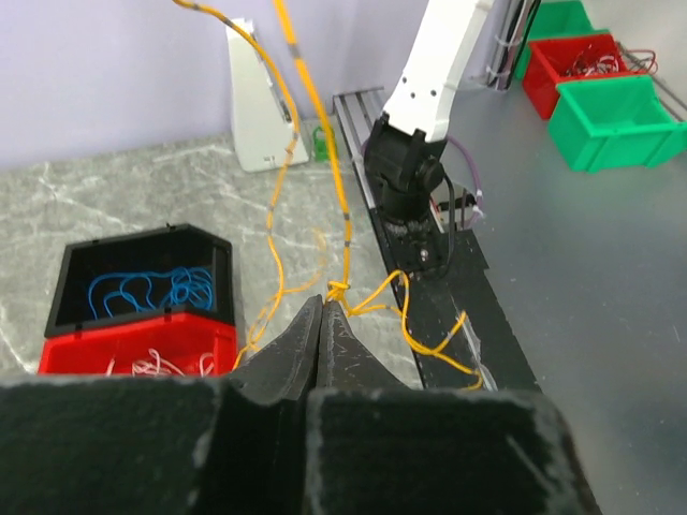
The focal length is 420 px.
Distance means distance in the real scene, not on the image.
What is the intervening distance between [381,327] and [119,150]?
1.742 feet

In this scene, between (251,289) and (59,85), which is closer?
(251,289)

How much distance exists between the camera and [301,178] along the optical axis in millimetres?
637

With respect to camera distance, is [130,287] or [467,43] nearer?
[467,43]

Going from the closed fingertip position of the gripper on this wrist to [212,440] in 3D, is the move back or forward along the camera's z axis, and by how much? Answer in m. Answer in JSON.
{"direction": "back", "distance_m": 0.114}

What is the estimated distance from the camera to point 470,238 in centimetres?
55.6

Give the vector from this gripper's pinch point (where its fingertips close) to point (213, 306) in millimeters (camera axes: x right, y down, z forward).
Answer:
(-137, 33, 315)

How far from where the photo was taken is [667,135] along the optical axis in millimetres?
571

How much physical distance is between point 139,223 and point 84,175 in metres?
0.157

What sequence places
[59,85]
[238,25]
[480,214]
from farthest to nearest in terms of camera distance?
[59,85]
[480,214]
[238,25]

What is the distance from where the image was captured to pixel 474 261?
1.755ft

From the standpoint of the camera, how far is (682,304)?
0.491 metres

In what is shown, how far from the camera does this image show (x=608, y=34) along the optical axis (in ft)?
2.246

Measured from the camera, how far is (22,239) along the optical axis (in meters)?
0.589

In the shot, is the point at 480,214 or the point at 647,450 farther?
the point at 480,214

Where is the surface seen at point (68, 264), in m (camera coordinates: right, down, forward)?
(-0.306, 0.005, 0.465)

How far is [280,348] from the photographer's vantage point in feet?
0.323

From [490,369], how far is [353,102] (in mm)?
509

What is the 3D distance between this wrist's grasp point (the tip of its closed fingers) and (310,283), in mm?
381

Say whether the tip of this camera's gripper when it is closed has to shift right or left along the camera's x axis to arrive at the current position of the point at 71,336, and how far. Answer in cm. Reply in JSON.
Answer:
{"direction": "left", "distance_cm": 26.2}

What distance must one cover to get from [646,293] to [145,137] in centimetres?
78.6

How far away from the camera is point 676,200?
22.93 inches

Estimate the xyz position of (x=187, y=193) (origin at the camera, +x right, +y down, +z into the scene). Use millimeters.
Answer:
(-232, -100, 628)

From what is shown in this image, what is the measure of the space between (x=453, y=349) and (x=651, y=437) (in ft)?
0.668

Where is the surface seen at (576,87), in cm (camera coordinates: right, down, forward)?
(34.6, -25.5, 61.3)

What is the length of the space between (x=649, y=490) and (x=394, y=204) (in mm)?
387

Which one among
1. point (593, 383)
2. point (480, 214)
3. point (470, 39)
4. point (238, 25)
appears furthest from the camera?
point (480, 214)
